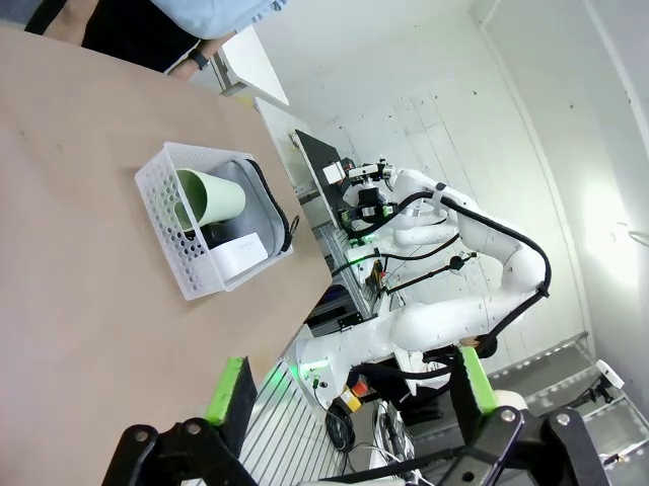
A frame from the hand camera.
- depth to point [360, 131]: 3.3 metres
- distance camera to point [322, 137]: 3.4 metres
- camera-to-point [421, 106] distance: 3.2 metres
